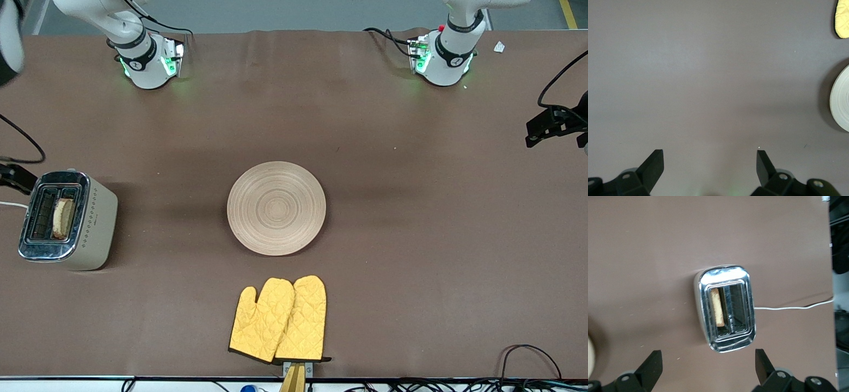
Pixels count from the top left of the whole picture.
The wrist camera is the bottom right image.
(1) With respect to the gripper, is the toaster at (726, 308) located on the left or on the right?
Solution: Right.
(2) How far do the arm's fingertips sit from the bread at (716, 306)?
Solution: About 11in.
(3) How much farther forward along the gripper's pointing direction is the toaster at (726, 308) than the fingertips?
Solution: About 11in.
